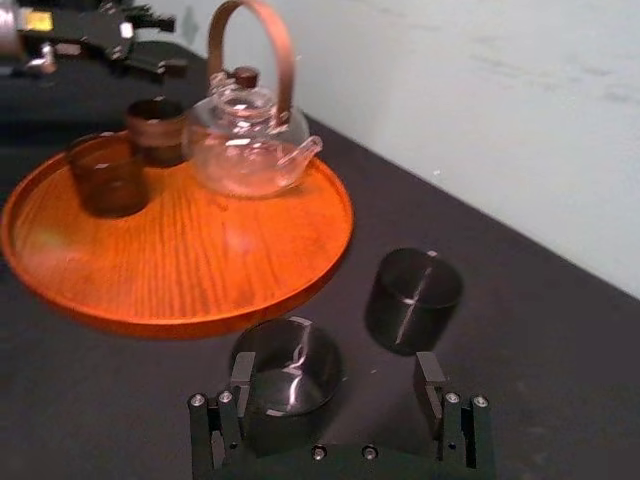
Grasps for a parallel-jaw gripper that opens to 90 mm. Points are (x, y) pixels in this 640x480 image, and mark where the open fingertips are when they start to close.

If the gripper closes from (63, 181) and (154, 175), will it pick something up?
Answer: Yes

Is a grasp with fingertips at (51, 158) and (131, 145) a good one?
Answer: No

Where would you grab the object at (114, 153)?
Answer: [[60, 183], [156, 170]]

